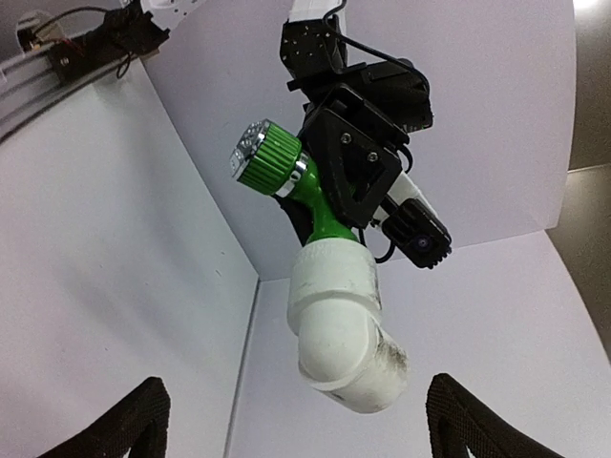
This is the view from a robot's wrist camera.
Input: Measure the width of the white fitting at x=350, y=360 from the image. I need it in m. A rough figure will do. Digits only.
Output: 0.03
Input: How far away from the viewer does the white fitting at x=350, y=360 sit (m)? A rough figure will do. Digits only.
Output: 0.10
